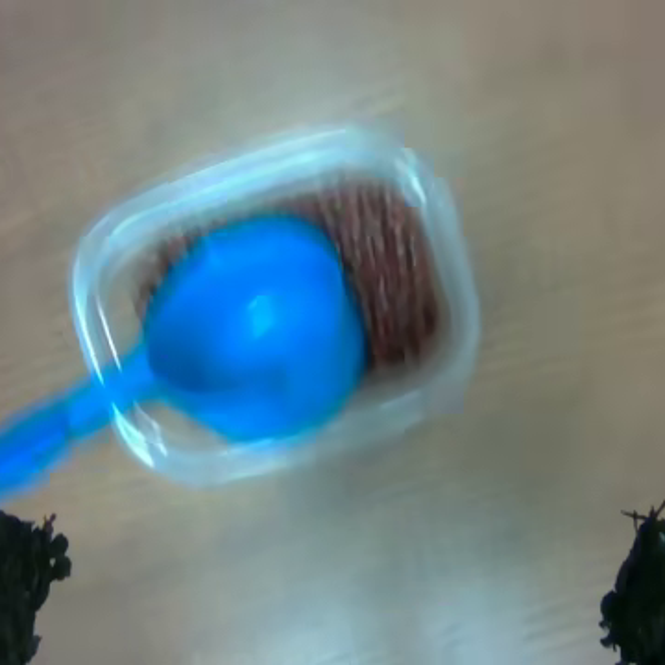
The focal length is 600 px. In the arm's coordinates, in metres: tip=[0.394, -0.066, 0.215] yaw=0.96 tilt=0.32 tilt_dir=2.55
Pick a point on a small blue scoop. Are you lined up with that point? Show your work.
Small blue scoop: pixel (248, 350)
Spot straight below the gripper: (344, 381)
Gap right in the picture ≈ -0.043 m
Gap up in the picture ≈ 0.007 m
Picture right, in the arm's axes = (cos(yaw), sin(yaw)) = (cos(0.96), sin(0.96)) = (0.574, 0.819)
Picture up, in the arm's axes = (-sin(yaw), cos(yaw)) = (-0.819, 0.574)
Move = gap right * picture right + gap up * picture up = -0.043 * (0.574, 0.819) + 0.007 * (-0.819, 0.574) = (-0.030, -0.031) m
New position = tip + move = (0.394, -0.066) + (-0.030, -0.031) = (0.364, -0.097) m
Distance to move = sqrt((-0.030)^2 + (-0.031)^2) = 0.043 m
Lined up (within 0.02 m)? 0.043 >= 0.02, so no
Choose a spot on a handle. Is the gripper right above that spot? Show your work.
Handle: pixel (26, 446)
Spot straight below the gripper: (344, 381)
Gap right in the picture ≈ -0.125 m
Gap up in the picture ≈ -0.028 m
Picture right, in the arm's axes = (cos(yaw), sin(yaw)) = (cos(0.96), sin(0.96)) = (0.574, 0.819)
Picture up, in the arm's axes = (-sin(yaw), cos(yaw)) = (-0.819, 0.574)
Move = gap right * picture right + gap up * picture up = -0.125 * (0.574, 0.819) + (-0.028) * (-0.819, 0.574) = (-0.049, -0.118) m
New position = tip + move = (0.394, -0.066) + (-0.049, -0.118) = (0.345, -0.184) m
Distance to move = sqrt((-0.049)^2 + (-0.118)^2) = 0.128 m
Lined up (within 0.02 m)? 0.128 >= 0.02, so no
